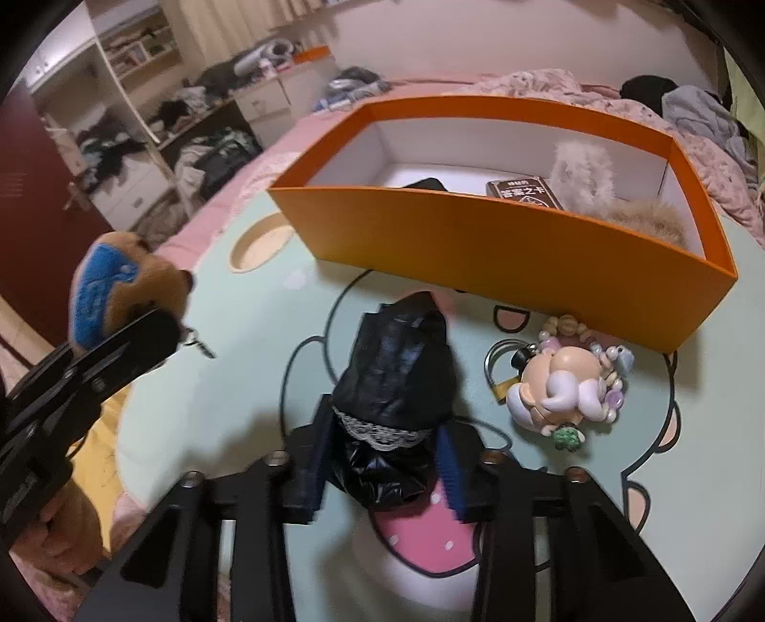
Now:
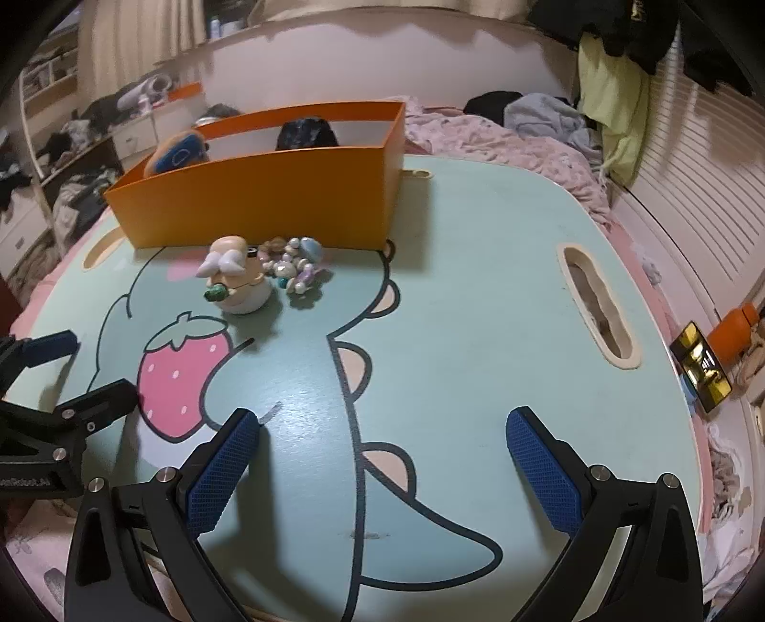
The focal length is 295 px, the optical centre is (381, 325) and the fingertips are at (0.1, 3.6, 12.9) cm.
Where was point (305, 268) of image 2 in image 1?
[615, 386]
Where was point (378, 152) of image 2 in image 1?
[731, 280]
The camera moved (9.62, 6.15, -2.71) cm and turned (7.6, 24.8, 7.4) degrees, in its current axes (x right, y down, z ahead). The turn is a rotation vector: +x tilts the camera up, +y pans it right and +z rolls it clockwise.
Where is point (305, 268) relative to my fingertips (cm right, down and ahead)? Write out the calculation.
Match in image 1: (615, 386)
Lens distortion: too large to triangulate
Estimated depth ≈ 15.2 cm
Right of the camera ≈ -4.1 cm
Down from the camera ≈ -3.0 cm
From the fingertips = (right, down, depth) - fingertips = (-4.1, -3.0, 15.2) - (0.1, 3.6, 12.9) = (-4.2, -6.6, 2.3) cm
Between the fingers? no
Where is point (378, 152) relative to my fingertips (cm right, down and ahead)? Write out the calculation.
Match in image 1: (731, 280)
Lens distortion: noticeable, but triangulation still works here
Corrected for the turn = (731, 280) rotated by (-7.6, -24.8, -7.4) degrees = (513, 302)
Parallax in y = 302 - 152 = 150 px
Pixels from centre = 302 - 325 = -23 px
Depth = (focal length × move down - pixels from centre × move ahead) / parallax = (295 × 6.15 - (-23) × (-2.71)) / 150 = (1814.25 - 62.33) / 150 = 1751.92 / 150 = 11.7 cm
Right of the camera ≈ -0.2 cm
Down from the camera ≈ -7.8 cm
From the fingertips = (right, down, depth) - fingertips = (-0.2, -7.8, 11.7) - (0.1, 3.6, 12.9) = (-0.3, -11.4, -1.2) cm
Between the fingers? no
